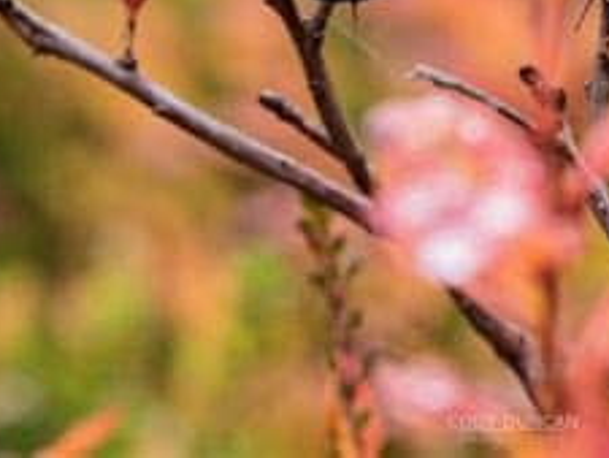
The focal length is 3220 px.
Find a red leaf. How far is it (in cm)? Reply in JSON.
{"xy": [466, 199], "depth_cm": 20.8}
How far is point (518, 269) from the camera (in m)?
0.208
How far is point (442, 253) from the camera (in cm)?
20.5
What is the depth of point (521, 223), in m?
0.206
